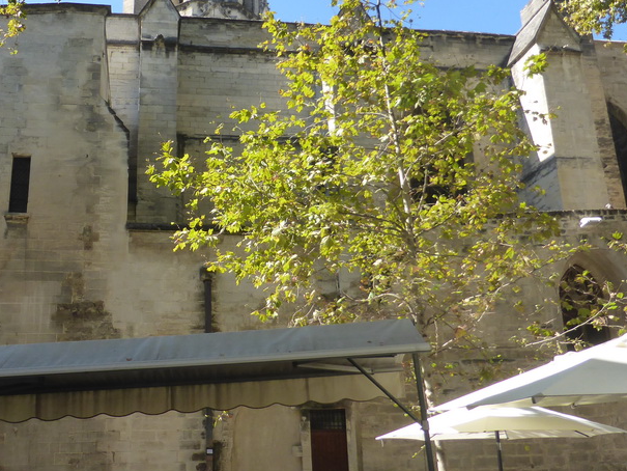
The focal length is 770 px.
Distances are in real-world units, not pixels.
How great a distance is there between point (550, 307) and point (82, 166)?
334 inches

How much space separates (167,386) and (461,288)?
3990mm

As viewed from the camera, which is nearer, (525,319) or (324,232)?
(324,232)

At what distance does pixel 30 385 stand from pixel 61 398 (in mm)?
344

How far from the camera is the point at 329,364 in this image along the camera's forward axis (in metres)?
6.98

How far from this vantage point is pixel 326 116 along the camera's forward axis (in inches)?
428

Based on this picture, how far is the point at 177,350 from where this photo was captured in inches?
236

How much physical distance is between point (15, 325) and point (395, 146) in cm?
683

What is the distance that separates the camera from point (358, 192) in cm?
1011

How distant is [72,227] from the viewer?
12860 millimetres

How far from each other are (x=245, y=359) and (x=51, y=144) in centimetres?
891

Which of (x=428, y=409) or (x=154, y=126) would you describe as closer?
(x=428, y=409)

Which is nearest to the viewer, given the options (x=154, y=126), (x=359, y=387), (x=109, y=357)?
(x=109, y=357)

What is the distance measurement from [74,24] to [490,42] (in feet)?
37.8

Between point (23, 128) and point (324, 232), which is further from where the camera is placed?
point (23, 128)

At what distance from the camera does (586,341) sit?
14.8 m

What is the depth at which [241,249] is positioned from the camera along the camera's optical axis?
521 inches

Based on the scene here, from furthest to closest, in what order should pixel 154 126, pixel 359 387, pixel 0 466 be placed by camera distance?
1. pixel 154 126
2. pixel 0 466
3. pixel 359 387

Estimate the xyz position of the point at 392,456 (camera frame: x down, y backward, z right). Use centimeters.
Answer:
(357, -1307, 125)

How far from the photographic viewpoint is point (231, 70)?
61.1 feet

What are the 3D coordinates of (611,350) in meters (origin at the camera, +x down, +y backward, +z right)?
(1.02, -7.41, 2.69)

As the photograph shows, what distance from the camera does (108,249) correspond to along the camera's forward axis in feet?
42.2

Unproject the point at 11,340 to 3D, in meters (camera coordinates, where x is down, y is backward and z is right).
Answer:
(1.69, -12.12, -4.81)
